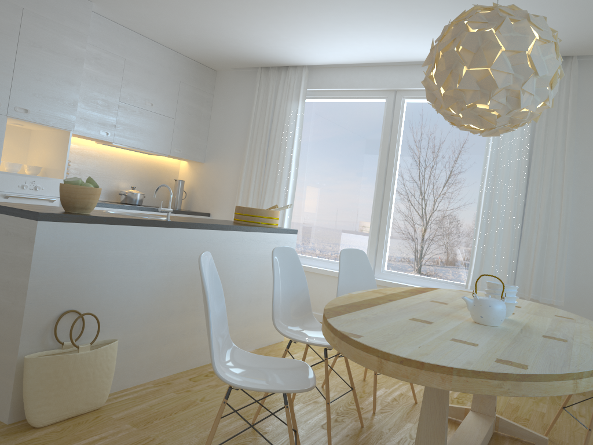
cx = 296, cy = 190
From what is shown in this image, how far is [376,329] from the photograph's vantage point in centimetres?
179

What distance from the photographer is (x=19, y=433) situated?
7.25 feet

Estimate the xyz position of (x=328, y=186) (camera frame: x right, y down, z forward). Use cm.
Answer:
(35, -4, 554)

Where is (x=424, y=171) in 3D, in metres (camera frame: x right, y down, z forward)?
(1.26, -0.18, 5.05)

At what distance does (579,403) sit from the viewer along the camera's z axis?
3668 mm

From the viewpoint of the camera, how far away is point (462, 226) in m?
4.81

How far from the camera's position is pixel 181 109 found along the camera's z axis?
5.88 metres

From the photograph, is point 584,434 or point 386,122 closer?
point 584,434

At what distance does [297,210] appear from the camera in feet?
18.7

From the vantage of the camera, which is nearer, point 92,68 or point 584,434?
point 584,434

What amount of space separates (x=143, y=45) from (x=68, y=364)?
3786mm

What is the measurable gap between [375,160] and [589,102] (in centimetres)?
197

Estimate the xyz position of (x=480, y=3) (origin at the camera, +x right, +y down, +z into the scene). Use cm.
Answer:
(128, -130, 357)

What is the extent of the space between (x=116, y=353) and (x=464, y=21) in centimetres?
236

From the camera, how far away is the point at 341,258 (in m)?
3.43

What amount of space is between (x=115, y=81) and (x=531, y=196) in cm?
401

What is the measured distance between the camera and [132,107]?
17.3ft

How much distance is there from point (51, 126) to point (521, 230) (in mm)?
4102

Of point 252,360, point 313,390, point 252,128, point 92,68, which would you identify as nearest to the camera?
point 252,360

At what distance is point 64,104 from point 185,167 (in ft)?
7.23

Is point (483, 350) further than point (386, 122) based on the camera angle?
No

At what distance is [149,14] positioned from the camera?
183 inches

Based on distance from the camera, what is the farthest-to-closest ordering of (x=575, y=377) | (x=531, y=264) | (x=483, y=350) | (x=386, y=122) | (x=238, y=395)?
1. (x=386, y=122)
2. (x=531, y=264)
3. (x=238, y=395)
4. (x=483, y=350)
5. (x=575, y=377)
